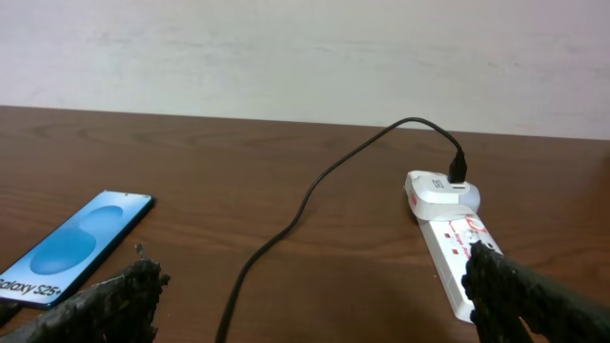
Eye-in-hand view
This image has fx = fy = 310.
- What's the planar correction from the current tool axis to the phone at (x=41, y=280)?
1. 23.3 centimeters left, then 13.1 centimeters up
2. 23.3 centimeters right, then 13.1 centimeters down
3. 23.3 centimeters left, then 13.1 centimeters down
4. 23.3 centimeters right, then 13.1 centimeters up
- 3. 23.3 centimeters left, then 13.1 centimeters down
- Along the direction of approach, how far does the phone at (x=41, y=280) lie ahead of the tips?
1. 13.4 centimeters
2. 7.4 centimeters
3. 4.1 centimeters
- 1. 13.4 centimeters
